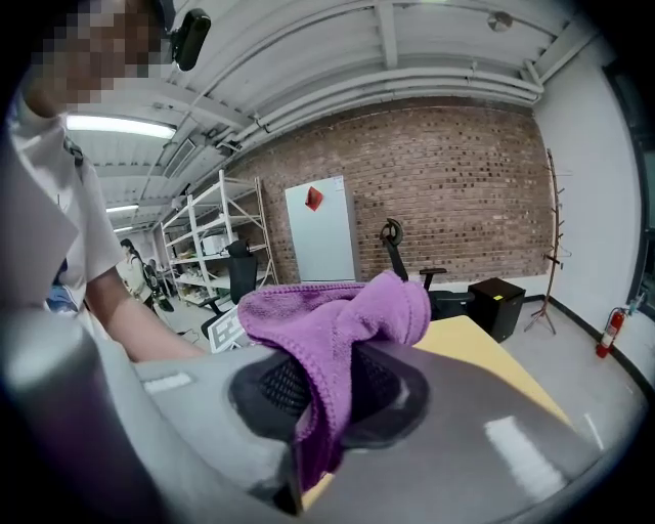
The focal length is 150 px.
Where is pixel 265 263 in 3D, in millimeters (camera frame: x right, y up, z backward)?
(-863, -49, -1995)

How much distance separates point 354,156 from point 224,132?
5.184 feet

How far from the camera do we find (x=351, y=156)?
4.441 ft

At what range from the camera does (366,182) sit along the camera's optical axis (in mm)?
1381

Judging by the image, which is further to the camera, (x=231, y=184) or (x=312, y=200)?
(x=231, y=184)

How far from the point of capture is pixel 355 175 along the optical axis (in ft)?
4.578

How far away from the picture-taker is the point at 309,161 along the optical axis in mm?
1497

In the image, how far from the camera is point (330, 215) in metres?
1.041

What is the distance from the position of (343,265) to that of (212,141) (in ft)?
7.256

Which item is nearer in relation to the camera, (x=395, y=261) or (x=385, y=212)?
(x=395, y=261)

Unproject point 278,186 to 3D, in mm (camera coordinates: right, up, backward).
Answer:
(-601, 865, -1685)

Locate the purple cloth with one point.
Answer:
(333, 317)

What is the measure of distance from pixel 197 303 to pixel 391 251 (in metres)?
2.975

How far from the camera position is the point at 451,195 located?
1146 millimetres

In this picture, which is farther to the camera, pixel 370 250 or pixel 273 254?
pixel 273 254

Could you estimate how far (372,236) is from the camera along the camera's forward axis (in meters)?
1.500

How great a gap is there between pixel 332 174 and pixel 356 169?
0.834 ft

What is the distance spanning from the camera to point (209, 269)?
2.347m
